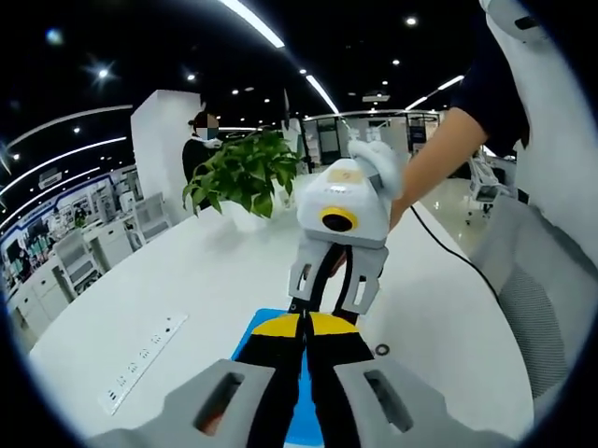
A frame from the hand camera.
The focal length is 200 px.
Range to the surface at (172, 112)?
Relative to the camera, the surface at (172, 112) sits at a depth of 232.7 centimetres.

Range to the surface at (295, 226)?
Relative to the camera, the surface at (295, 226) sits at a depth of 65.9 centimetres.

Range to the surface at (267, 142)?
Relative to the camera, the surface at (267, 142) sits at a depth of 59.8 centimetres.

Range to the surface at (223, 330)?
Relative to the camera, the surface at (223, 330) sits at a depth of 27.6 centimetres.

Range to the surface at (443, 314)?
Relative to the camera, the surface at (443, 314) sits at a depth of 22.8 centimetres.

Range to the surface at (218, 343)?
Relative to the camera, the surface at (218, 343) sits at a depth of 25.0 centimetres.

